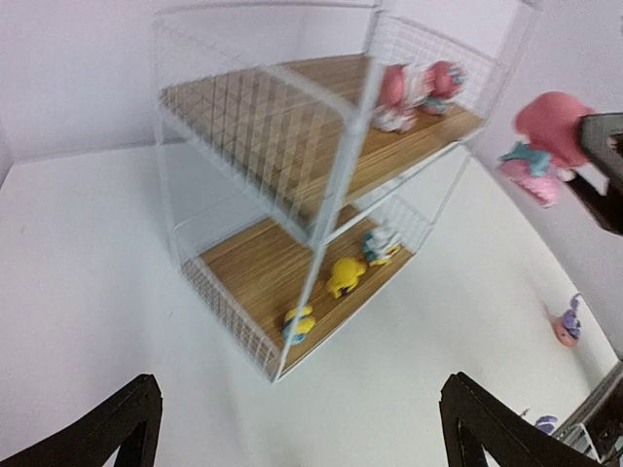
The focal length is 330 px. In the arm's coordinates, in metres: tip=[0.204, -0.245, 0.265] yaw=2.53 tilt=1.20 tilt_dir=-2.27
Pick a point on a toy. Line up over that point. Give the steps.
Toy: at (347, 271)
Spot straight below the gripper: (244, 452)
Error right in the picture ≈ 0.099 m
Error up in the picture ≈ 0.207 m
Picture right, in the arm's axes = (cos(yaw), sin(yaw)) = (cos(2.53), sin(2.53)) = (-0.819, 0.574)
Picture up, in the arm's axes = (-sin(yaw), cos(yaw)) = (-0.574, -0.819)
Move = error right × picture right + error up × picture up = 0.099 × (-0.819, 0.574) + 0.207 × (-0.574, -0.819) = (-0.200, -0.113) m
New position = tip + move = (0.204, -0.245) + (-0.200, -0.113) = (0.004, -0.358) m
Distance to move = √((-0.200)² + (-0.113)²) = 0.230 m
Lined up before moving (within 0.02 m)? 0.230 ≥ 0.02, so no
